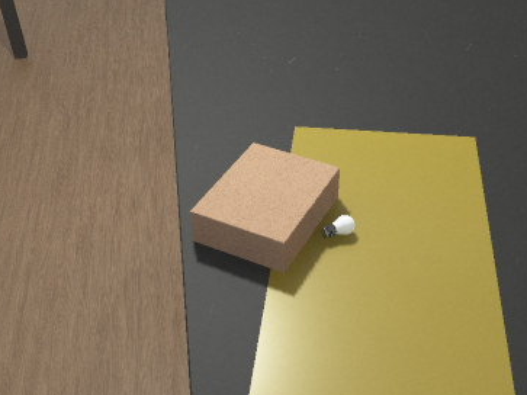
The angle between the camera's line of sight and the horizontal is 39°.
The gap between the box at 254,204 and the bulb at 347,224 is 11 millimetres.
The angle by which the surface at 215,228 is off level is 89°.
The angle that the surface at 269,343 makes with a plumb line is 90°.
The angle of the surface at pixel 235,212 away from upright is 90°.
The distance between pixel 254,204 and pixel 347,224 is 110 millimetres.
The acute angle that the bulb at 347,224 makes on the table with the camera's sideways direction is 28°.
